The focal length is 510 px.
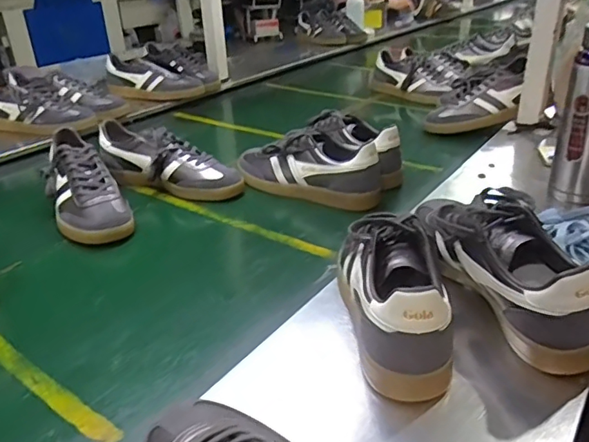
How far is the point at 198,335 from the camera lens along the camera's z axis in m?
0.544

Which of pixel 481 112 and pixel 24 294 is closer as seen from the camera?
pixel 24 294

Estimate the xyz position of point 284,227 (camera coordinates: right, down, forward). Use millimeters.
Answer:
(-18, 11, 898)

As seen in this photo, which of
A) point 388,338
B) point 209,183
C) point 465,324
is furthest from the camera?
point 209,183

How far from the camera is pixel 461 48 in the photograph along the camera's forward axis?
1.655 metres

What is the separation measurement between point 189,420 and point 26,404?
0.740ft

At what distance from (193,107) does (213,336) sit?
3.181 feet

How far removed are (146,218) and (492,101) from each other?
74.4 centimetres

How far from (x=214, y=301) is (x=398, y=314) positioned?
0.279m

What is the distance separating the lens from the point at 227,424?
1.116 ft

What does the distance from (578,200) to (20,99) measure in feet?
3.560

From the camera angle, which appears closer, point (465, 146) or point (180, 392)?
point (180, 392)

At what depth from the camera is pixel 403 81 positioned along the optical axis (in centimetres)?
139.6

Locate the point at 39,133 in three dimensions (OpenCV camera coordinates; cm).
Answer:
(-54.7, -18.9, 108.6)

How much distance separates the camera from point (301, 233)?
88.9 cm

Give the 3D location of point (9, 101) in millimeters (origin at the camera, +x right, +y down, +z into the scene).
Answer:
(-620, -260, 1102)

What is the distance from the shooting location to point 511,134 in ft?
3.378

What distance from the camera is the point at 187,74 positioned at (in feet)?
4.558

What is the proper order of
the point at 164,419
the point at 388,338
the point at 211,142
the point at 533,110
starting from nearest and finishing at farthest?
the point at 164,419 < the point at 388,338 < the point at 533,110 < the point at 211,142

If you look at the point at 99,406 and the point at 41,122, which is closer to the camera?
the point at 99,406

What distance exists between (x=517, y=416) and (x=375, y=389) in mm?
152

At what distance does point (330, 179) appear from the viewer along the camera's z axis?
0.790 m

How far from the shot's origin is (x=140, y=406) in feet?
1.509
